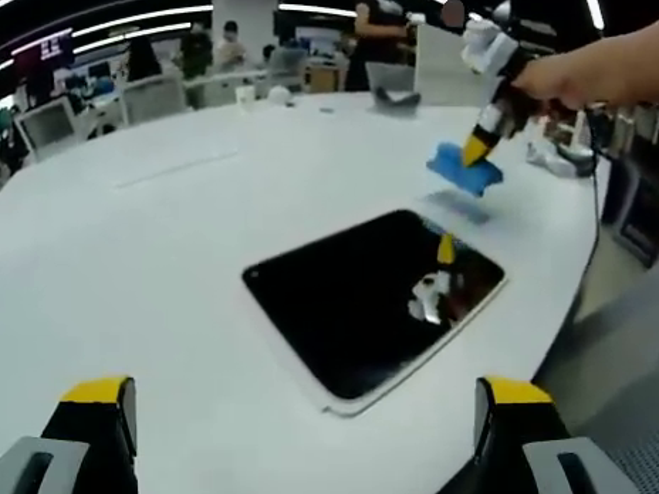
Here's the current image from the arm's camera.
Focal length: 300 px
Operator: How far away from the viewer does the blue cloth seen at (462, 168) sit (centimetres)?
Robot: 36.8 centimeters
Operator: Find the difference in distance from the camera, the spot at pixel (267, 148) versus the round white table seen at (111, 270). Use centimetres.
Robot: 32.0 centimeters
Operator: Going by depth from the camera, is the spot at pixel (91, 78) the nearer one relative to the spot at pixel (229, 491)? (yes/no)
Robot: no
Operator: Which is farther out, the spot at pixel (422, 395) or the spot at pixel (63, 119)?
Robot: the spot at pixel (63, 119)
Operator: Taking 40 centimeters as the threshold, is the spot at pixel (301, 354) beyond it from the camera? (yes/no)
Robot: no
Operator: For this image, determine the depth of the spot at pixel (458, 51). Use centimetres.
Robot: 108.5 centimeters
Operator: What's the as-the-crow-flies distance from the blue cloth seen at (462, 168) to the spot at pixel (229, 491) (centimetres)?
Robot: 41.8 centimeters
